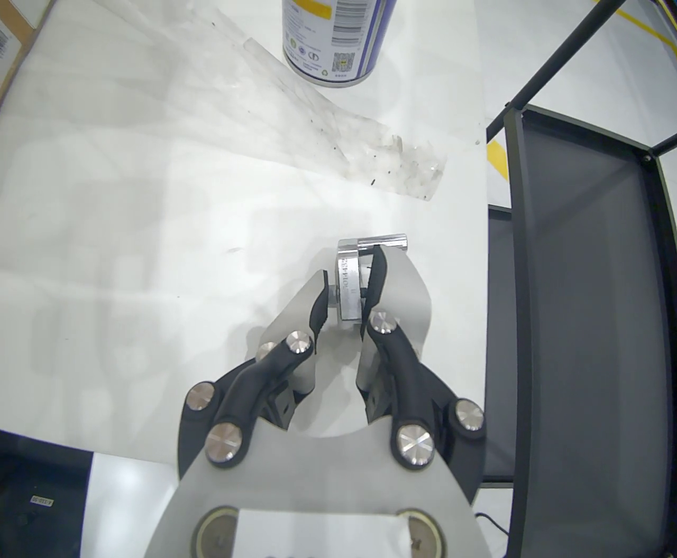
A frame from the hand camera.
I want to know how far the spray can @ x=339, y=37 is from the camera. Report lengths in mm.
about 129mm

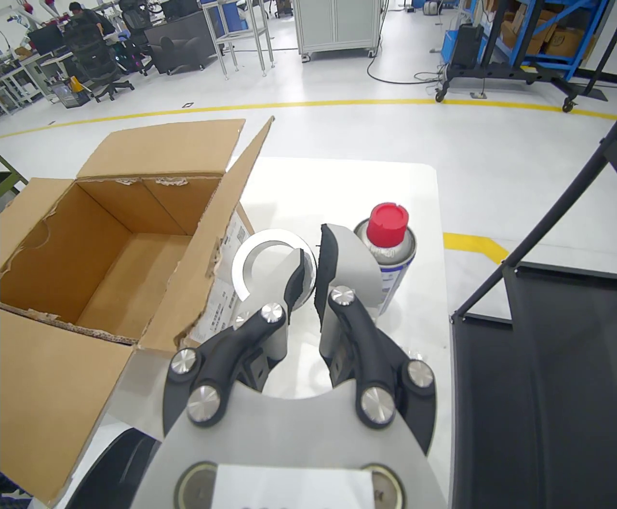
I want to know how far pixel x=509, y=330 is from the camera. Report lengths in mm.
about 727mm

